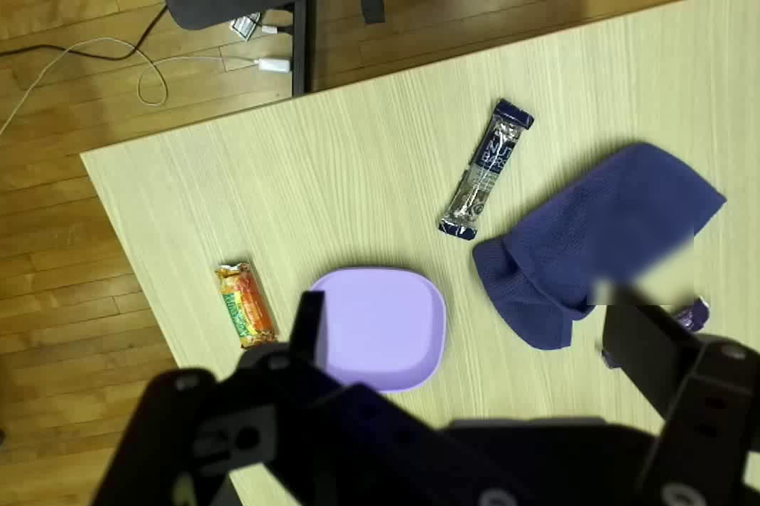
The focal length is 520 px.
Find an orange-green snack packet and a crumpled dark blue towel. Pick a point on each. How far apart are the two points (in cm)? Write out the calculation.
Orange-green snack packet: at (245, 307), depth: about 65.6 cm
Crumpled dark blue towel: at (563, 241), depth: about 60.3 cm
Difference across the image: about 39.1 cm
Depth difference = 65.6 - 60.3 = 5.3 cm
Straight-line distance = sqrt(difference across the image^2 + depth difference^2) = sqrt(39.1^2 + 5.3^2) = 39.5 cm
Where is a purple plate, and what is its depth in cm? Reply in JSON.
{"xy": [379, 326], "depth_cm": 69.5}
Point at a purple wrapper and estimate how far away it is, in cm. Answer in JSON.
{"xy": [694, 315], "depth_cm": 66.4}
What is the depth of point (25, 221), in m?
1.397
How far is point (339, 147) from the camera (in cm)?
60.3
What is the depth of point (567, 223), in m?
0.601
